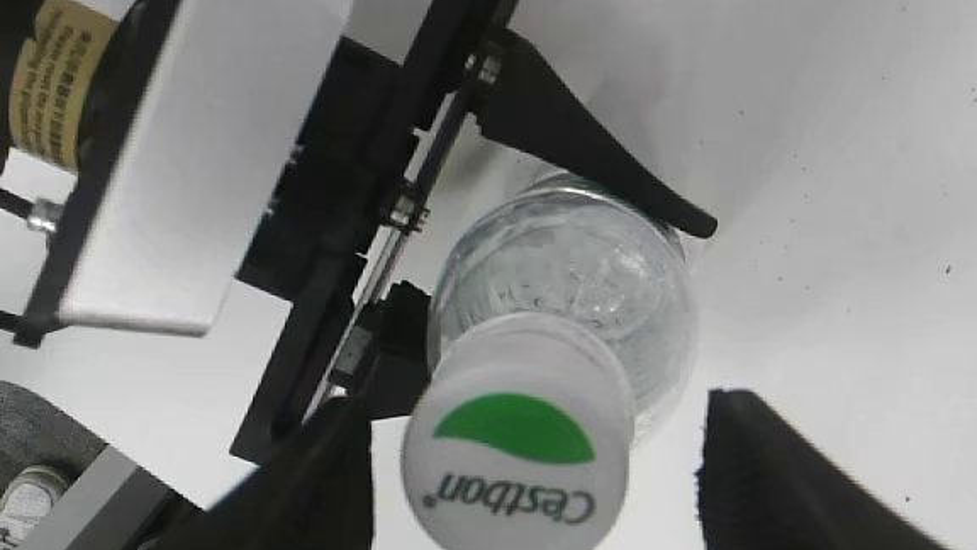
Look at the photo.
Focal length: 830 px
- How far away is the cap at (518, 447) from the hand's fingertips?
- about 14 millimeters
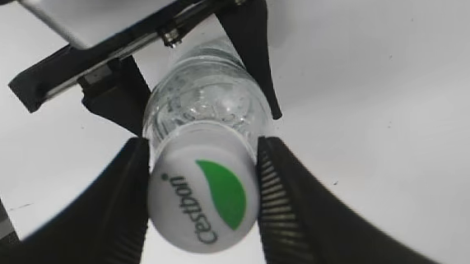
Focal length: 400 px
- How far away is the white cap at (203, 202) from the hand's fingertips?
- about 18 millimeters
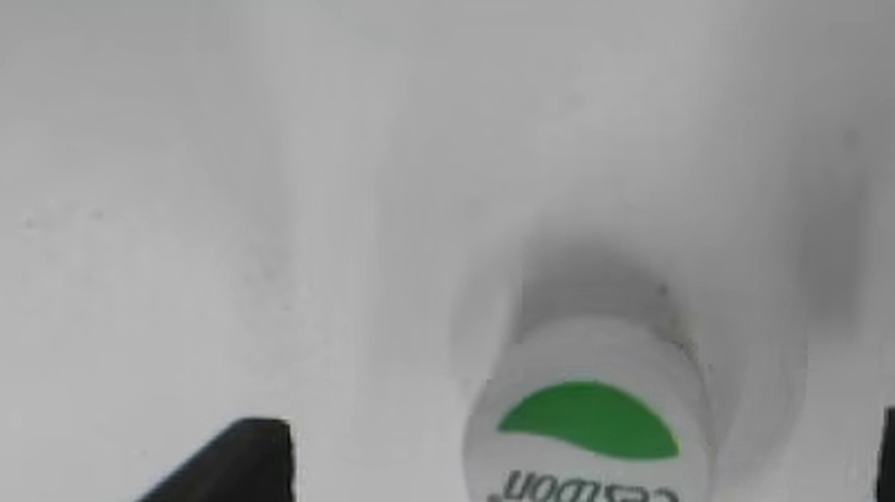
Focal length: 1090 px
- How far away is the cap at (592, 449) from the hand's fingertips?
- about 7 millimeters
